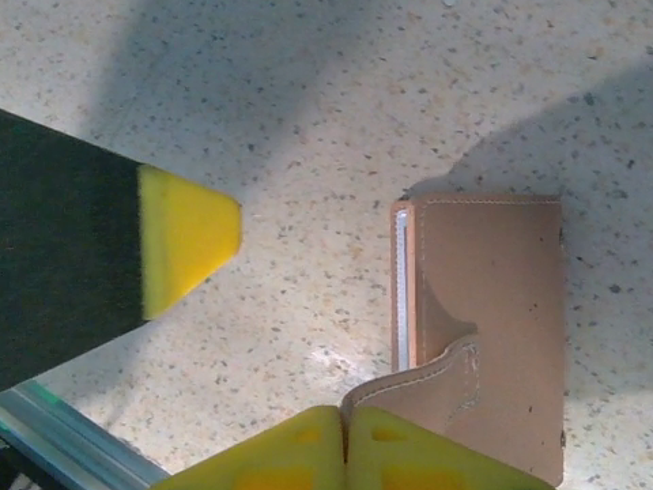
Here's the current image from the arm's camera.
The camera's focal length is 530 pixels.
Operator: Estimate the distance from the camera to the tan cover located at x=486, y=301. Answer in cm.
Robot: About 15.8 cm
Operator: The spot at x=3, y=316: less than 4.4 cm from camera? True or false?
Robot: False
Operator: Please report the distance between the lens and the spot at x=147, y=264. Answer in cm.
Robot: About 12.0 cm
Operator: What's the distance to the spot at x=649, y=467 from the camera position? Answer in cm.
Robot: About 20.3 cm
